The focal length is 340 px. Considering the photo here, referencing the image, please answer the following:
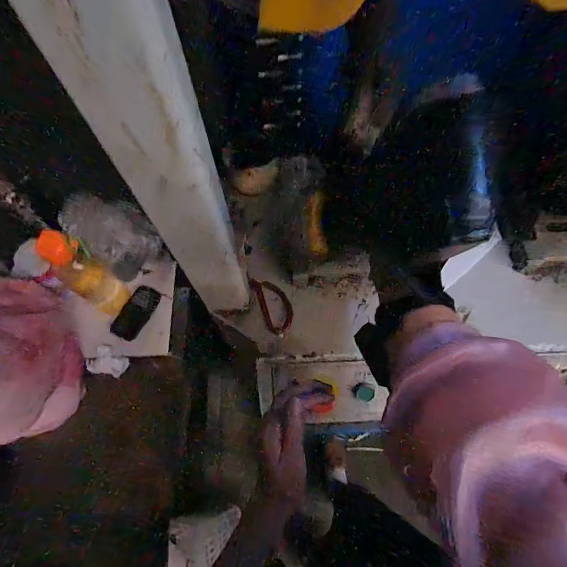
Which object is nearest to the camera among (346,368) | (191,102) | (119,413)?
(191,102)

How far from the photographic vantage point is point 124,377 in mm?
628

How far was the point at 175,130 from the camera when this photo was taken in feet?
0.779

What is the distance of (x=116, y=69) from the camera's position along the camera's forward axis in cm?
19.9

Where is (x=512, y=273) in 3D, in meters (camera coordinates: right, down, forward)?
(0.372, -0.012, 0.564)

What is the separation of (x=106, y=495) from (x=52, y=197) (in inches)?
21.65

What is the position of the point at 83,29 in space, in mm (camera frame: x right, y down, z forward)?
(-104, -130, 181)

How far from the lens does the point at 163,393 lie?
633 mm

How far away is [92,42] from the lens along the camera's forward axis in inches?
7.35

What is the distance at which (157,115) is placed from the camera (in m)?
0.227

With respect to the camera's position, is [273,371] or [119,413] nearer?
[273,371]

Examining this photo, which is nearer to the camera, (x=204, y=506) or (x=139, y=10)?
(x=139, y=10)

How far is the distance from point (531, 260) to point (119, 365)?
746 mm

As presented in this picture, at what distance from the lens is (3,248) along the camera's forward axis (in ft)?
1.907

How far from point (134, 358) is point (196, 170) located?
0.489 metres

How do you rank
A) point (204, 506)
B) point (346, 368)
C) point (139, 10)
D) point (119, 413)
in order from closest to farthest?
point (139, 10) < point (346, 368) < point (204, 506) < point (119, 413)

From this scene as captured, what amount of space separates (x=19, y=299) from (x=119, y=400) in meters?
0.258

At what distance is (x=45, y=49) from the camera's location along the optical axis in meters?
0.189

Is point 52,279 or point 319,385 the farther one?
point 52,279

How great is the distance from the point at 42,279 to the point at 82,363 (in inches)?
6.88

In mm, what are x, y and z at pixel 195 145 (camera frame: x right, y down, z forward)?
(-68, -103, 262)

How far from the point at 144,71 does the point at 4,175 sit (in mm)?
517

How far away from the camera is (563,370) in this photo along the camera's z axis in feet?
1.689
